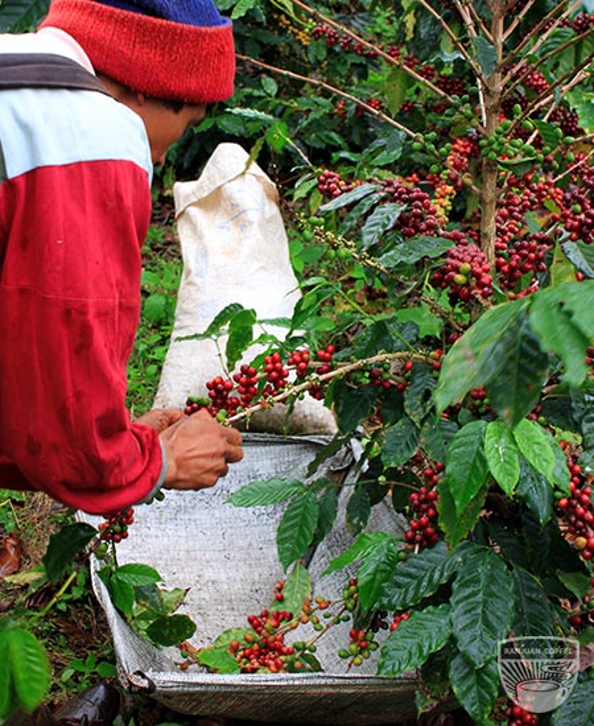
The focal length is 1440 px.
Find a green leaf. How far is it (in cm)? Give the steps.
Position in the image: (481, 603)
Endpoints: (479, 667), (483, 547)
Apparent span = sqrt((483 - 479)**2 + (667 - 547)**2) = 120 px
True span ~ 15.7 cm
Distance from the camera = focal length * true span / apparent span = 1440 * 15.7 / 120 = 188.4 cm
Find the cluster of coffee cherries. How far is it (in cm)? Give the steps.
Position in the image: (260, 383)
Endpoints: (184, 409), (334, 351)
Apparent span = sqrt((334 - 184)**2 + (409 - 351)**2) = 161 px
True span ~ 23.0 cm
Distance from the camera = focal length * true span / apparent span = 1440 * 23.0 / 161 = 205.7 cm
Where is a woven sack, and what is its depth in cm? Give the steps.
Position in the image: (231, 276)
Endpoints: (221, 144), (252, 429)
Apparent span = sqrt((252 - 221)**2 + (429 - 144)**2) = 287 px
True span ~ 62.3 cm
Distance from the camera = focal length * true span / apparent span = 1440 * 62.3 / 287 = 312.6 cm
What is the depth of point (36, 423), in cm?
170.3
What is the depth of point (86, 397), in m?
1.69
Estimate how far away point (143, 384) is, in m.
3.31
